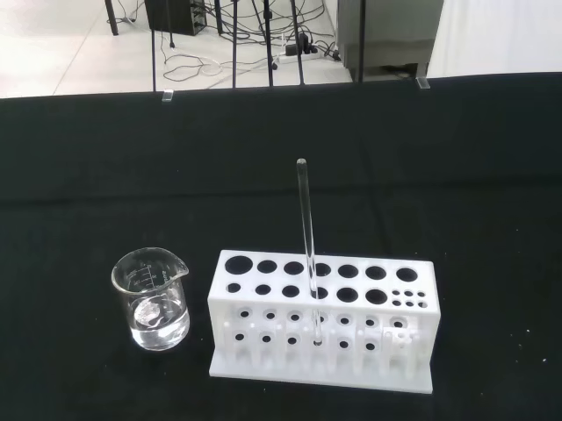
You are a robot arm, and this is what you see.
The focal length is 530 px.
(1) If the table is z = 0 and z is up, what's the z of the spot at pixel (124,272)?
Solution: 8.6 cm
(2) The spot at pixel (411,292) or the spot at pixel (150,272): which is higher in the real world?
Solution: the spot at pixel (411,292)
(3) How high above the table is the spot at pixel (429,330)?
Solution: 6.2 cm
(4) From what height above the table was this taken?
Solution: 50.0 cm
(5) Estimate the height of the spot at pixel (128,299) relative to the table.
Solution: 8.5 cm
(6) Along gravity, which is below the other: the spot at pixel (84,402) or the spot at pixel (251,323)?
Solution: the spot at pixel (84,402)
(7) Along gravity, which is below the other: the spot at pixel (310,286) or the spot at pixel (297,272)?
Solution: the spot at pixel (297,272)
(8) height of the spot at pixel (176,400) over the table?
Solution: 0.0 cm
